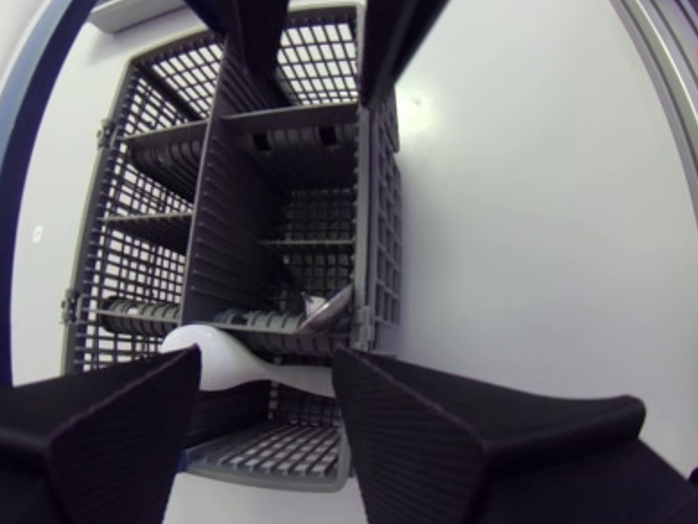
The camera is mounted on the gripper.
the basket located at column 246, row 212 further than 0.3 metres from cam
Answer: No.
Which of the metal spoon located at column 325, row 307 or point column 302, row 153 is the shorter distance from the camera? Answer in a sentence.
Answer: In the comparison between the metal spoon located at column 325, row 307 and point column 302, row 153, the closer to the camera is the metal spoon located at column 325, row 307.
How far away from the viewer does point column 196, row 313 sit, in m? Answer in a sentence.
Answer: Point column 196, row 313 is at a depth of 0.165 metres.
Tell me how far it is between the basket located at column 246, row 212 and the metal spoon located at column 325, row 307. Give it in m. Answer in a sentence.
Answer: The real-world distance between the basket located at column 246, row 212 and the metal spoon located at column 325, row 307 is approximately 0.089 metres.
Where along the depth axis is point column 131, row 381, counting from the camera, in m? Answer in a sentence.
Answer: The distance between the lens and point column 131, row 381 is 0.060 metres.
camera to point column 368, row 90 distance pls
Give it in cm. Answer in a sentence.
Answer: In this image, the depth of point column 368, row 90 is roughly 9.8 centimetres.
